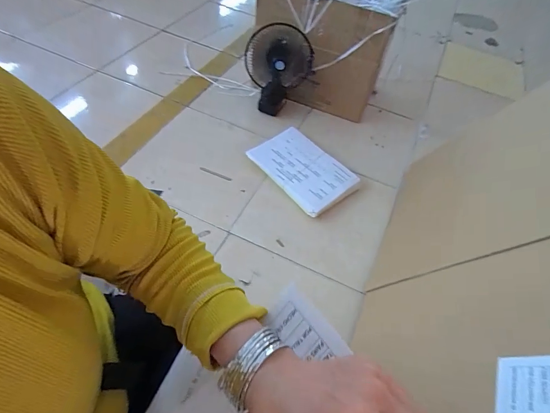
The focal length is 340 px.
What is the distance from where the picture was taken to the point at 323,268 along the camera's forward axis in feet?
2.883

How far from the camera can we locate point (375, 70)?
3.742ft

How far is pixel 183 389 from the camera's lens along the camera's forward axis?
34.8 cm

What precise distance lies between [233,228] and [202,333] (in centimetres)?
68.4

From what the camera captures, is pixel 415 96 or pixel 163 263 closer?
pixel 163 263

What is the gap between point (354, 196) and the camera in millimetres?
1037

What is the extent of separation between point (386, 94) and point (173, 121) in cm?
87.3

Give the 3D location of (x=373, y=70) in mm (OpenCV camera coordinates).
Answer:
(335, -461, 1138)

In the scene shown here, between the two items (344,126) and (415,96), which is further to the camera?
(415,96)

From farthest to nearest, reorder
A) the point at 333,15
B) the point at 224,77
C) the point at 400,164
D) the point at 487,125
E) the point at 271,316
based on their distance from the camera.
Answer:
1. the point at 224,77
2. the point at 400,164
3. the point at 333,15
4. the point at 487,125
5. the point at 271,316

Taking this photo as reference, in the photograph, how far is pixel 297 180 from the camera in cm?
103.2

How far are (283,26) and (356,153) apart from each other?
481 mm

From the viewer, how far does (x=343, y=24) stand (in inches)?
40.72

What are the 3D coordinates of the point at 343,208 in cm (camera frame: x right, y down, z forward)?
(20.5, 0.4, 100.4)

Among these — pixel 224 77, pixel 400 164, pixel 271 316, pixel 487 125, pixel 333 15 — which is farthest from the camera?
pixel 224 77

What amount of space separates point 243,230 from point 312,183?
0.857 feet

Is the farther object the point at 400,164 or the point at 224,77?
the point at 224,77

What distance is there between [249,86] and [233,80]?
0.242 ft

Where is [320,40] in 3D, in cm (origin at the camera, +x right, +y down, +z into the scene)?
(15.0, -54.7, 111.1)

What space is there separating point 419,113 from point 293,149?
683mm

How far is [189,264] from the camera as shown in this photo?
0.299m

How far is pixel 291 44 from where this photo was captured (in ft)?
3.681

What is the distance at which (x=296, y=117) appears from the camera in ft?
4.139
